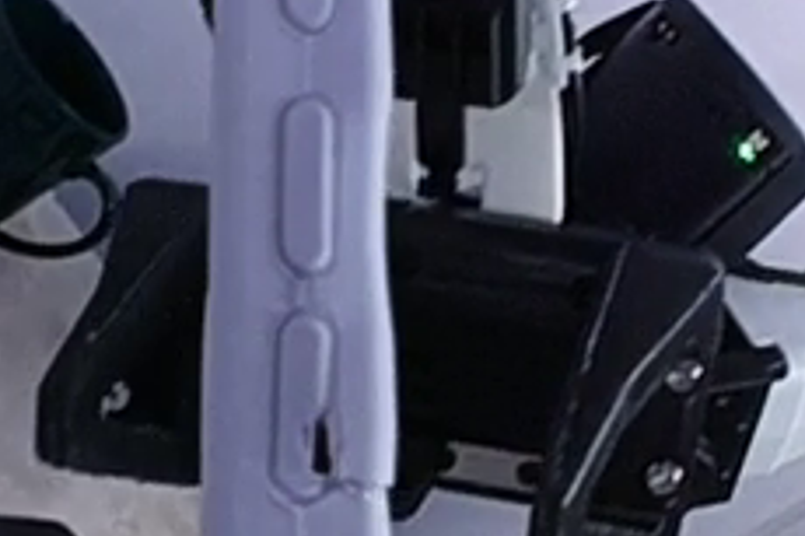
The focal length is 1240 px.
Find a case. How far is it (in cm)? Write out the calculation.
Pixel: (302, 303)
Edges: (204, 324), (390, 324)
Apparent size = 390 - 204 = 186 px
Physical size: about 1.1 cm
Distance from the camera = focal length * physical size / apparent size = 1240 * 1.1 / 186 = 7.3 cm
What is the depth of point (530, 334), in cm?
23.0
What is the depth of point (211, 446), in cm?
7.0
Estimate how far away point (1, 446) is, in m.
0.475
